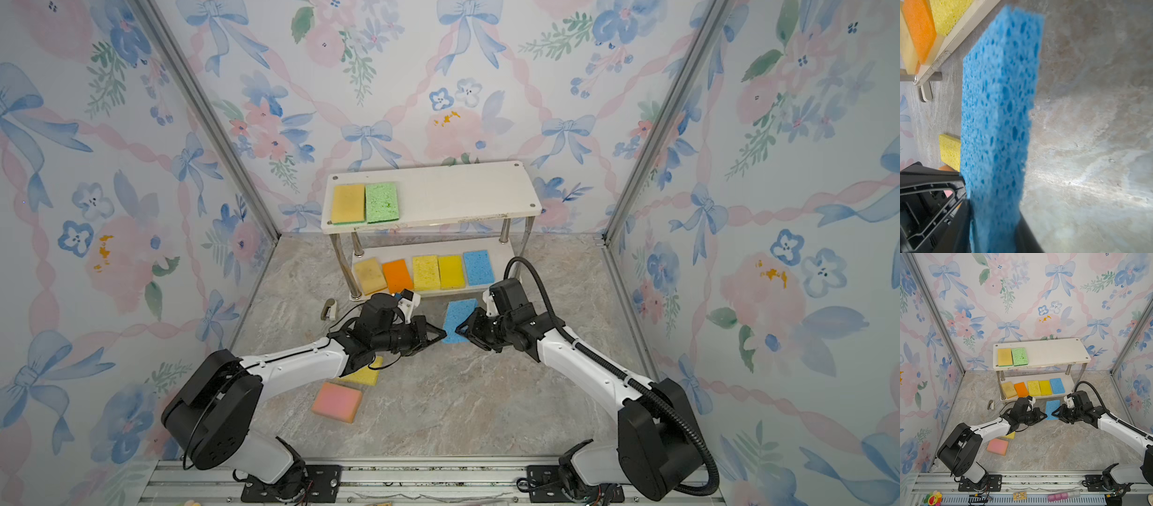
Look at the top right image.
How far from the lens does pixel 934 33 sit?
180 mm

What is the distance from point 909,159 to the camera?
54.6 cm

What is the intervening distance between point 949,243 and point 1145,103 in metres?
0.184

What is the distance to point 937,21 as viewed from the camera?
171 millimetres

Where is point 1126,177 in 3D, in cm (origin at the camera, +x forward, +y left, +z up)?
(17.8, -9.7, -4.9)

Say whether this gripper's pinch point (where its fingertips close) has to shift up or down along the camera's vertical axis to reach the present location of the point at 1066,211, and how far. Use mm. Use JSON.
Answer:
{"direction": "down", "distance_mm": 59}

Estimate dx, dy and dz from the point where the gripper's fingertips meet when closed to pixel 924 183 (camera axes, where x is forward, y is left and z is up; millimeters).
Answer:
(16, 62, 3)

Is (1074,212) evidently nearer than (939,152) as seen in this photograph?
Yes

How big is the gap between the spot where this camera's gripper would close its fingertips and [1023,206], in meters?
0.184

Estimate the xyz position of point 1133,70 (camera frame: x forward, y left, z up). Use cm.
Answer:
(16.1, -9.3, 4.8)

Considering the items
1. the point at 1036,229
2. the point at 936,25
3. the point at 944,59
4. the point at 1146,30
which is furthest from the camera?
the point at 1036,229

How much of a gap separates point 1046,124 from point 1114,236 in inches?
5.49

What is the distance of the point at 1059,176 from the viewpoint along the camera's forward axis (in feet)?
0.702

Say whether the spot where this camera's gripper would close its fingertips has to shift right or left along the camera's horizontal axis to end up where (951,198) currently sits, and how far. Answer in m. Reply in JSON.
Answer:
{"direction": "left", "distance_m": 0.040}

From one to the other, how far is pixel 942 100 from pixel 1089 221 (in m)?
0.378

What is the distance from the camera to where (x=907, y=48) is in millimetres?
227

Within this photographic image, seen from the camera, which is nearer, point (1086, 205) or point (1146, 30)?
point (1146, 30)

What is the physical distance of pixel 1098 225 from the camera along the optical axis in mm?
199

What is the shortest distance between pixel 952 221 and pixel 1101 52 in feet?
0.623

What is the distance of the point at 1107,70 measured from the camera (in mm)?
170

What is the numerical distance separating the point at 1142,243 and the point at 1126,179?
0.063 m

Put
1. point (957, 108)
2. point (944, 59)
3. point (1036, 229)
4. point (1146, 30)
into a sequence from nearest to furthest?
1. point (1146, 30)
2. point (944, 59)
3. point (1036, 229)
4. point (957, 108)

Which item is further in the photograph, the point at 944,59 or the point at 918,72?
the point at 918,72

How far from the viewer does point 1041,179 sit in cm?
22.9

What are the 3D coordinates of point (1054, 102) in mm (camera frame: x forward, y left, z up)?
(199, -34, 29)

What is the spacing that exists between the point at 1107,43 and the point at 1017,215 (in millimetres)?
172

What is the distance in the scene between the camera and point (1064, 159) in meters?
0.206
